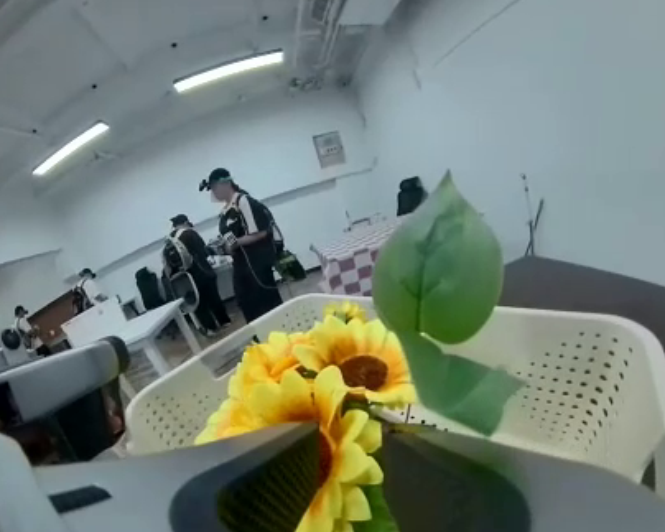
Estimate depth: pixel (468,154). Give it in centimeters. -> Approximately 199.8 cm
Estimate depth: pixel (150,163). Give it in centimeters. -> Approximately 347.7 cm
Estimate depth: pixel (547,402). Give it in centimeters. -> Approximately 13.1 cm
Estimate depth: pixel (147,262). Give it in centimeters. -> Approximately 382.6 cm
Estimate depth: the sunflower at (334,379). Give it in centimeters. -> Approximately 10.6 cm
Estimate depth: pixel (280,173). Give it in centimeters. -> Approximately 387.6 cm
